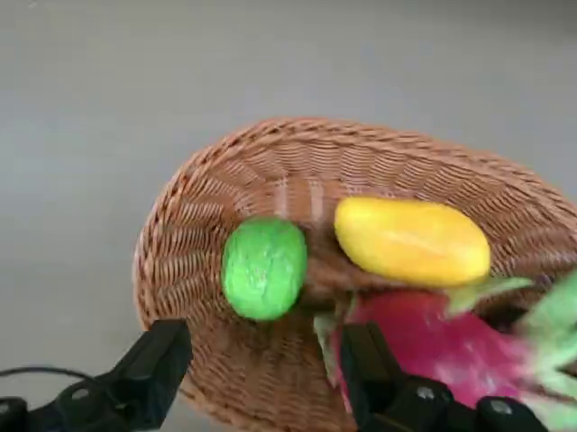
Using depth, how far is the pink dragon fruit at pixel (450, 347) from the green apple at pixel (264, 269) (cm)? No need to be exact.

12 centimetres.

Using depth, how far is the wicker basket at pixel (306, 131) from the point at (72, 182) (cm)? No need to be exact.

23 centimetres.

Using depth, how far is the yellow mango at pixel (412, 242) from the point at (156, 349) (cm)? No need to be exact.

19 centimetres.

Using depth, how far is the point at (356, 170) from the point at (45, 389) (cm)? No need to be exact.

35 centimetres.

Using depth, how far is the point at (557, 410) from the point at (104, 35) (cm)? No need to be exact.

44 centimetres.

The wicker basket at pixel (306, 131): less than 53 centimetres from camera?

Yes.

